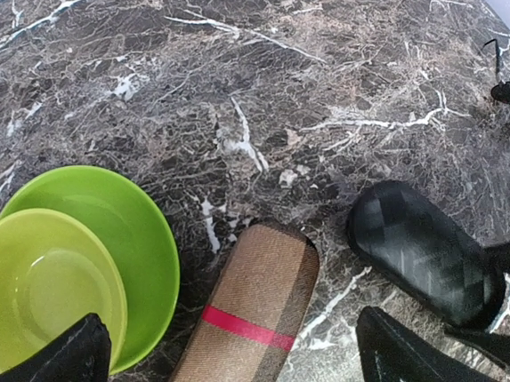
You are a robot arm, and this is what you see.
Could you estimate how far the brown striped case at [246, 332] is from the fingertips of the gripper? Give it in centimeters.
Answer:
7.8 centimeters.
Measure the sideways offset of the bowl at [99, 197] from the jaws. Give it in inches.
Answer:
3.8 inches left.
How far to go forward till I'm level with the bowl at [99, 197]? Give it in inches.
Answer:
4.7 inches.
